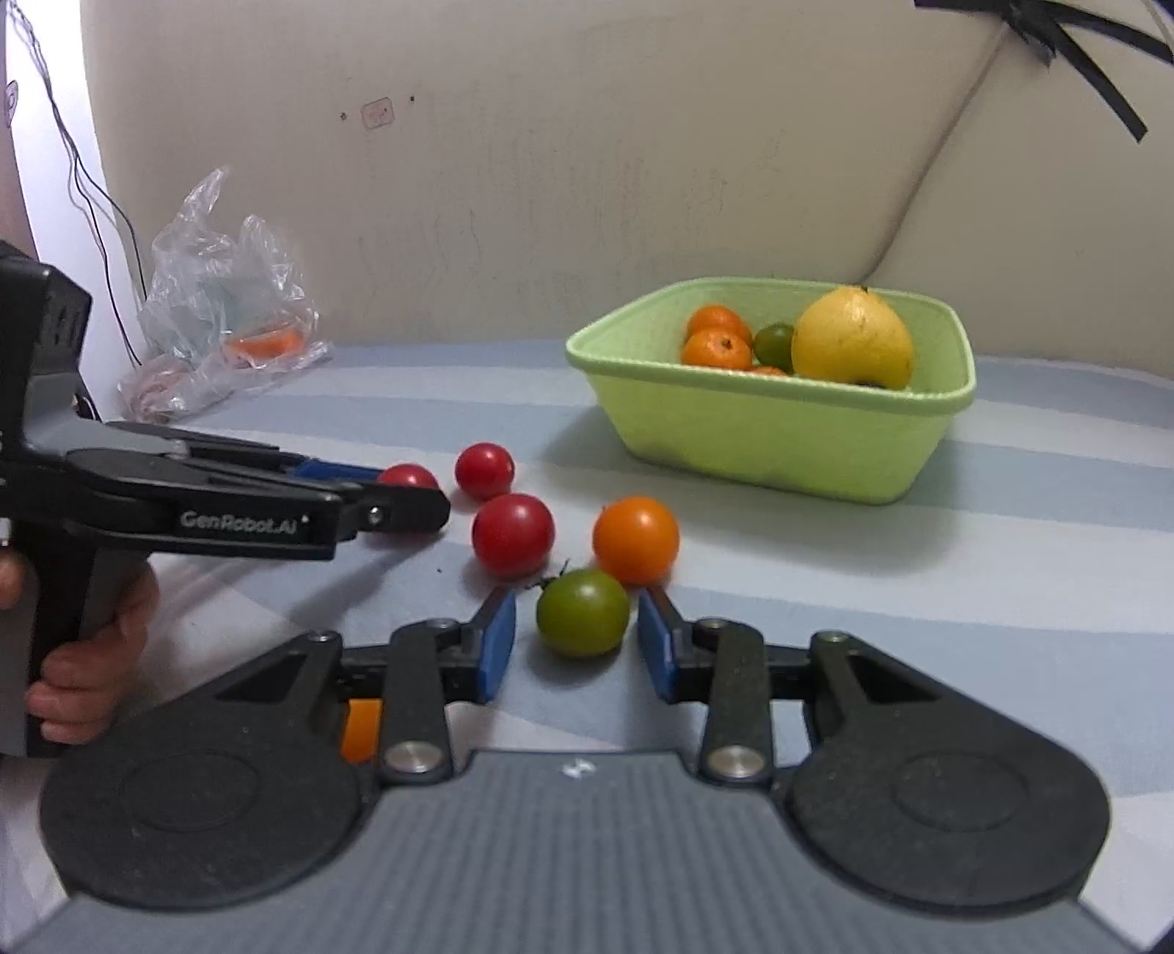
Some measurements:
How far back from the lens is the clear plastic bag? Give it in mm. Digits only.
487
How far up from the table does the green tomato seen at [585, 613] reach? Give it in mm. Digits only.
36
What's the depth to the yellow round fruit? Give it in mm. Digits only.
235
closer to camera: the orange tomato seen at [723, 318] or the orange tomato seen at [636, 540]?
orange tomato seen at [636, 540]
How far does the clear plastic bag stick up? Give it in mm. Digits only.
191
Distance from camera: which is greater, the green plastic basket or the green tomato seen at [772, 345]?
green tomato
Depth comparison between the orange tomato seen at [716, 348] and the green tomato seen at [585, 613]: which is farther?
orange tomato
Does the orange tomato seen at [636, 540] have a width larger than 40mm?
no
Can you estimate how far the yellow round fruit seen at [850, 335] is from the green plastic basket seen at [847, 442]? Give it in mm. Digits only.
84
